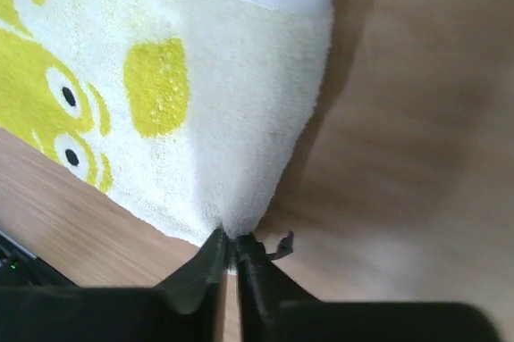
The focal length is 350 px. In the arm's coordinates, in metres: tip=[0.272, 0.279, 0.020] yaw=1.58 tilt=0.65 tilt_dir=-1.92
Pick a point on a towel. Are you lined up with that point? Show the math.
Towel: pixel (170, 92)
Going straight down, the gripper lands at: (243, 225)
Offset right in the picture ≈ -0.023 m
Offset up in the picture ≈ 0.059 m
Picture right, in the arm's axes = (cos(yaw), sin(yaw)) = (cos(1.58), sin(1.58)) = (-0.009, 1.000)
Picture up, in the arm's axes = (-sin(yaw), cos(yaw)) = (-1.000, -0.009)
Move = offset right × picture right + offset up × picture up = -0.023 × (-0.009, 1.000) + 0.059 × (-1.000, -0.009) = (-0.059, -0.024) m
New position = tip + move = (0.272, 0.279) + (-0.059, -0.024) = (0.213, 0.255) m
Distance to move = √((-0.059)² + (-0.024)²) = 0.064 m
Lined up (within 0.02 m)? 0.064 ≥ 0.02, so no
